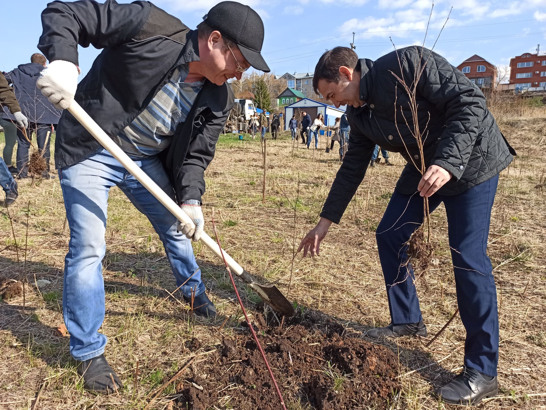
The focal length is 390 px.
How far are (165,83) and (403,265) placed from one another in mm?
1709

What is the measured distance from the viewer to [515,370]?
7.22 feet

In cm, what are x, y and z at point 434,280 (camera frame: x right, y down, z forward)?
(141, 66, 338)

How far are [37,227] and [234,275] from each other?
2669 mm

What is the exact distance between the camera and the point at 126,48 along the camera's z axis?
1936 mm

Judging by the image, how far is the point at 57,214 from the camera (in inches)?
191

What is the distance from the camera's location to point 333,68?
6.73ft

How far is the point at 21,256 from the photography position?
11.6 ft

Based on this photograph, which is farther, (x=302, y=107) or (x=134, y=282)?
(x=302, y=107)

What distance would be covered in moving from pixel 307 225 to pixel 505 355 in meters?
2.74

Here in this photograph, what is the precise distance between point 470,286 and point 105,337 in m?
1.94

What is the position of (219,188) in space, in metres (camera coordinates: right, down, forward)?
(-0.94, -0.29, 6.80)

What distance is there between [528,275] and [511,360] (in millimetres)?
1429

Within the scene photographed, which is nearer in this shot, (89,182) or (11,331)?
(89,182)

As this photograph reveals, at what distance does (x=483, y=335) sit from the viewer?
1.95 meters

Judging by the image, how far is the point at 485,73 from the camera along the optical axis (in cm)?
5384

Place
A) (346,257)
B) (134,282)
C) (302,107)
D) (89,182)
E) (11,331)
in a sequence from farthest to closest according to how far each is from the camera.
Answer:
(302,107)
(346,257)
(134,282)
(11,331)
(89,182)

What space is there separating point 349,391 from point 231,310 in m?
1.12

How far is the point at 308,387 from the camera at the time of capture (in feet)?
6.63

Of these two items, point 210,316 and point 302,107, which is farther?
point 302,107

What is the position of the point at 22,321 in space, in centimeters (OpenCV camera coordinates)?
(-167, 78, 258)

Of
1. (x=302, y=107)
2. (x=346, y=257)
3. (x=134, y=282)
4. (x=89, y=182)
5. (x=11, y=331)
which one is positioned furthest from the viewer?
(x=302, y=107)

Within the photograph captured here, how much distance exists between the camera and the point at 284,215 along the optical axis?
5230 mm
